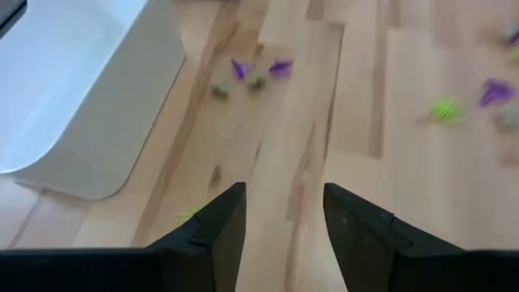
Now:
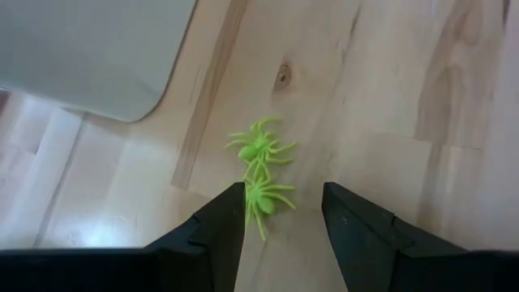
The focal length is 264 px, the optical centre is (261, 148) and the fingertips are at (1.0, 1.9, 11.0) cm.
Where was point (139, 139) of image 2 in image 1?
[101, 214]
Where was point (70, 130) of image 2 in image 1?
[26, 202]
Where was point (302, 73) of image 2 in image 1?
[227, 176]
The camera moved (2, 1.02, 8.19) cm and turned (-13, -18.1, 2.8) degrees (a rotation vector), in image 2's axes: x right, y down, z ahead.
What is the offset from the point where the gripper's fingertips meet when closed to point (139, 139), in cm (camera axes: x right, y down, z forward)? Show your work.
In image 1: (101, 214)
Lens distortion: small
With the camera's turn undone = (101, 214) rotated by (13, 18.1, -2.8) degrees = (204, 153)
Parallax in x = 204 - 139 = 65 px
Pixels from centre = 204 - 261 = -57 px
Depth = (focal length · move right - pixels from centre · move ahead) / parallax = (264 · 2 - (-57) · 8.19) / 65 = (528 - (-466.83)) / 65 = 994.83 / 65 = 15.3 cm
Right of the camera = (x - centre x) · depth / focal length = (139 - 261) · 15.3 / 264 = -7.1 cm
Down from the camera = (y - centre y) · depth / focal length = (139 - 148) · 15.3 / 264 = -0.5 cm
From the fingertips = (right, down, depth) - fingertips = (-7.1, -0.5, 15.3) - (1.0, 1.9, 11.0) = (-8.1, -2.4, 4.3) cm
If I closed now, would that point be between the fingertips? no
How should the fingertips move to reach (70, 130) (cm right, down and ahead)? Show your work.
In image 1: (26, 202)
Lens distortion: small
With the camera's turn undone = (26, 202) rotated by (13, 18.1, -2.8) degrees = (150, 144)
Parallax in x = 150 - 70 = 80 px
Pixels from centre = 150 - 261 = -111 px
Depth = (focal length · move right - pixels from centre · move ahead) / parallax = (264 · 2 - (-111) · 8.19) / 80 = (528 - (-909.09)) / 80 = 1437.09 / 80 = 18.0 cm
Right of the camera ≈ -13.3 cm
Down from the camera ≈ -1.3 cm
From the fingertips = (right, down, depth) - fingertips = (-13.3, -1.3, 18.0) - (1.0, 1.9, 11.0) = (-14.3, -3.2, 7.0) cm
If I closed now, would that point be between the fingertips? no
